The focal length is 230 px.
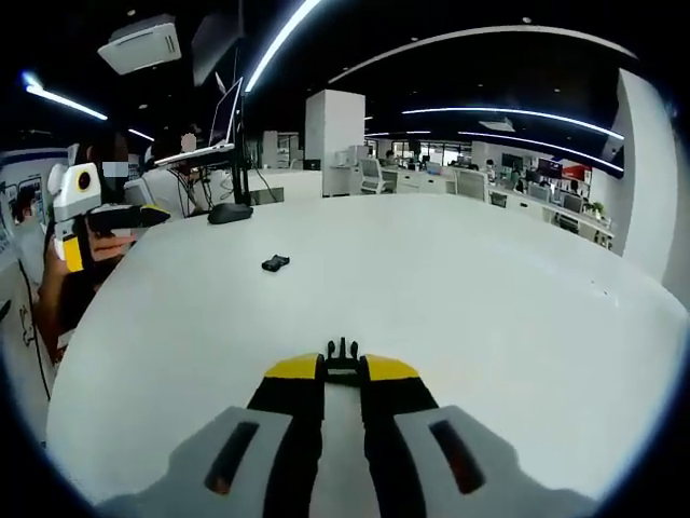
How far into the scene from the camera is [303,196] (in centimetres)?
207.6

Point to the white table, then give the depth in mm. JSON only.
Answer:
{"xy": [516, 324], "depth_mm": 150}

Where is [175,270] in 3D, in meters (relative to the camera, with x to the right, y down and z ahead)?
(-0.214, 0.014, 0.229)

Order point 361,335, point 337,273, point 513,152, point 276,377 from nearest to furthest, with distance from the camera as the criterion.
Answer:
point 276,377 → point 361,335 → point 337,273 → point 513,152

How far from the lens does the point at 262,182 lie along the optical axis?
1867 mm

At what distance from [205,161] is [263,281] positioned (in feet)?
2.220

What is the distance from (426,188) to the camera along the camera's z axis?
252.8 centimetres

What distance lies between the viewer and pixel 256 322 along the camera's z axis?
0.527 ft

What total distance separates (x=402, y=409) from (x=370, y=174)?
3.596 m

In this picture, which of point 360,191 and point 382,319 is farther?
point 360,191

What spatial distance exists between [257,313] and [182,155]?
651 millimetres

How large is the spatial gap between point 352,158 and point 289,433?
4463 mm

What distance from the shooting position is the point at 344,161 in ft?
14.382

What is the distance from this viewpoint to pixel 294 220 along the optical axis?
42.1 cm

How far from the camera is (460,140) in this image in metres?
4.336

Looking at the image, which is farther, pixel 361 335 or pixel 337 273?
pixel 337 273

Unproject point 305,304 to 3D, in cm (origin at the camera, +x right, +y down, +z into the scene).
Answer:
(-3.2, 3.8, 18.4)

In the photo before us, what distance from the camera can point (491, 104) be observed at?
3.169m
